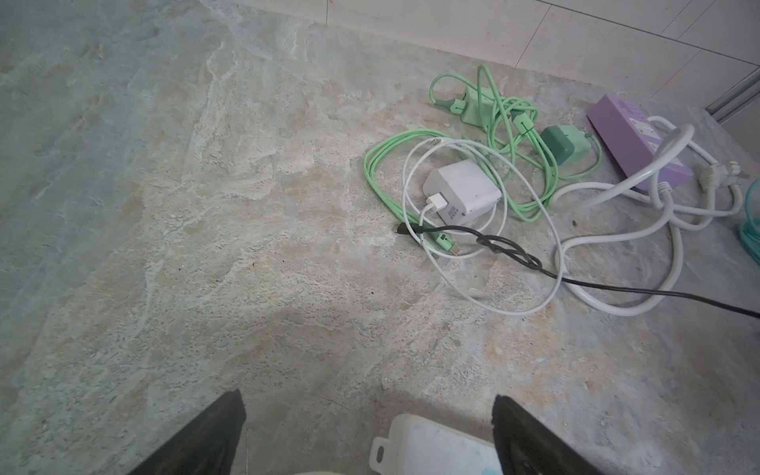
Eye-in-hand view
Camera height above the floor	0.188m.
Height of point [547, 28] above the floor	0.043m.
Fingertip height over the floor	0.083m.
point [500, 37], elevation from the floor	0.019m.
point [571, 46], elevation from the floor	0.031m.
